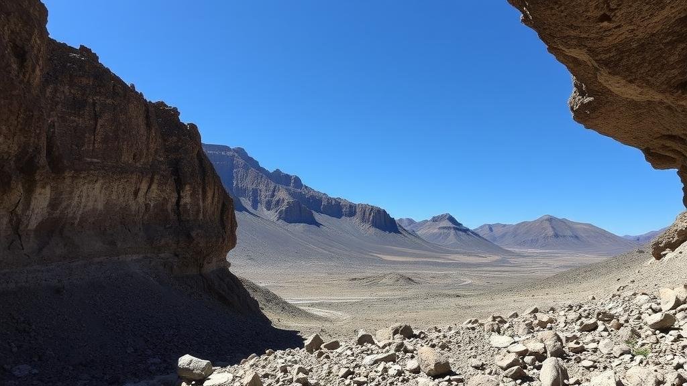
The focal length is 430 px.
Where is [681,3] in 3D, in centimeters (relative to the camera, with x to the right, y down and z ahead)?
(457, -257, 577)

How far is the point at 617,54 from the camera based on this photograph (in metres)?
6.72

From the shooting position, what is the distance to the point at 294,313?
90.5 feet

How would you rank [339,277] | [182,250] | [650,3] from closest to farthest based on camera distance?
[650,3] < [182,250] < [339,277]

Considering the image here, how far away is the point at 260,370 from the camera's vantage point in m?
7.40

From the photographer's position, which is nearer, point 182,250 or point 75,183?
point 75,183

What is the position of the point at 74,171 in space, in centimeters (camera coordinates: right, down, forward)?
(-936, -76, 1484)

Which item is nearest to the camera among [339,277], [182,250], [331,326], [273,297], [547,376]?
[547,376]

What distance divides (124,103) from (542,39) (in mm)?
16094

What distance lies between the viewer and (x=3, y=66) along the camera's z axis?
11.2 meters

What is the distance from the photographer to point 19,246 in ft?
42.3

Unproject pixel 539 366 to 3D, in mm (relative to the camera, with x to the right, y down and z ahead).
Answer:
(2424, 2158, 5281)

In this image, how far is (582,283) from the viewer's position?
1340 inches

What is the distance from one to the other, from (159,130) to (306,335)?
11.7 meters

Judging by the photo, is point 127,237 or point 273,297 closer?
point 127,237

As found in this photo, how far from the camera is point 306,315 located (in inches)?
1094

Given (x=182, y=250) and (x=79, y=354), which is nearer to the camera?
(x=79, y=354)

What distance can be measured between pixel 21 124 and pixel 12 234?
11.1 ft

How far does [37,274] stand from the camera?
42.7 feet

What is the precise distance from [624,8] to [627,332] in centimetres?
438

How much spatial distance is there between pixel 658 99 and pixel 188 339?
14312mm

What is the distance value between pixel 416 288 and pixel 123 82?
4173 centimetres

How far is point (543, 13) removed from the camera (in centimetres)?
612
